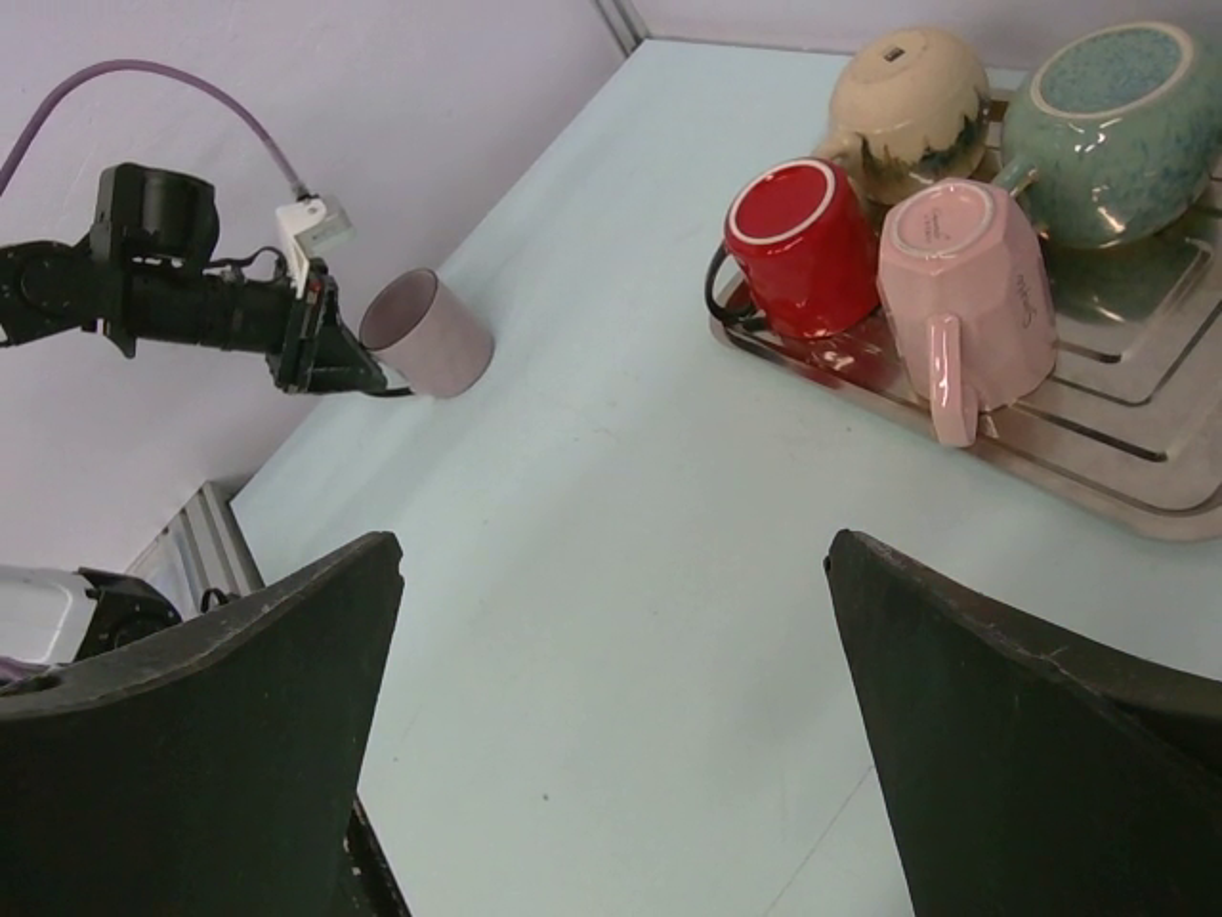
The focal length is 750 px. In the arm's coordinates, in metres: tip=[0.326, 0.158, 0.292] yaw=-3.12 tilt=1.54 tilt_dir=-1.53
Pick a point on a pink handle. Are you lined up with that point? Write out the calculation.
Pink handle: at (951, 400)
Where the gripper would land, going straight down: (907, 816)
Gap right in the picture ≈ 0.074 m
Gap up in the picture ≈ 0.173 m
Picture right, in the arm's axes = (cos(yaw), sin(yaw)) = (cos(-3.12), sin(-3.12)) = (-1.000, -0.022)
Picture up, in the arm's axes = (-sin(yaw), cos(yaw)) = (0.022, -1.000)
Move = gap right × picture right + gap up × picture up = 0.074 × (-1.000, -0.022) + 0.173 × (0.022, -1.000) = (-0.070, -0.175) m
Target = tip + move = (0.326, 0.158) + (-0.070, -0.175) = (0.256, -0.017) m
Length of the move = √((-0.070)² + (-0.175)²) = 0.188 m
Lined up (within 0.02 m)? 0.188 ≥ 0.02, so no
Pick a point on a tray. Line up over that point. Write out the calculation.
Tray: at (1117, 434)
Where the gripper would land, going straight down: (907, 816)
Gap right in the picture ≈ 0.145 m
Gap up in the picture ≈ 0.163 m
Picture right, in the arm's axes = (cos(yaw), sin(yaw)) = (cos(-3.12), sin(-3.12)) = (-1.000, -0.022)
Picture up, in the arm's axes = (-sin(yaw), cos(yaw)) = (0.022, -1.000)
Move = gap right × picture right + gap up × picture up = 0.145 × (-1.000, -0.022) + 0.163 × (0.022, -1.000) = (-0.141, -0.166) m
Target = tip + move = (0.326, 0.158) + (-0.141, -0.166) = (0.185, -0.008) m
Length of the move = √((-0.141)² + (-0.166)²) = 0.218 m
Lined up before moving (within 0.02 m)? 0.218 ≥ 0.02, so no
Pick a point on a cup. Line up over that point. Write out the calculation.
Cup: at (961, 262)
Where the gripper would land, going straight down: (907, 816)
Gap right in the picture ≈ 0.096 m
Gap up in the picture ≈ 0.207 m
Picture right, in the arm's axes = (cos(yaw), sin(yaw)) = (cos(-3.12), sin(-3.12)) = (-1.000, -0.022)
Picture up, in the arm's axes = (-sin(yaw), cos(yaw)) = (0.022, -1.000)
Move = gap right × picture right + gap up × picture up = 0.096 × (-1.000, -0.022) + 0.207 × (0.022, -1.000) = (-0.091, -0.209) m
Target = tip + move = (0.326, 0.158) + (-0.091, -0.209) = (0.235, -0.051) m
Length of the move = √((-0.091)² + (-0.209)²) = 0.228 m
Lined up before moving (within 0.02 m)? 0.228 ≥ 0.02, so no
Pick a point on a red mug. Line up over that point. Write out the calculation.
Red mug: at (799, 237)
Where the gripper would land, going straight down: (907, 816)
Gap right in the picture ≈ 0.024 m (measured parallel to the ground, though from here the point appears left of the landing spot)
Gap up in the picture ≈ 0.299 m
Picture right, in the arm's axes = (cos(yaw), sin(yaw)) = (cos(-3.12), sin(-3.12)) = (-1.000, -0.022)
Picture up, in the arm's axes = (-sin(yaw), cos(yaw)) = (0.022, -1.000)
Move = gap right × picture right + gap up × picture up = 0.024 × (-1.000, -0.022) + 0.299 × (0.022, -1.000) = (-0.017, -0.300) m
Target = tip + move = (0.326, 0.158) + (-0.017, -0.300) = (0.309, -0.142) m
Length of the move = √((-0.017)² + (-0.300)²) = 0.300 m
Lined up before moving (within 0.02 m)? 0.300 ≥ 0.02, so no
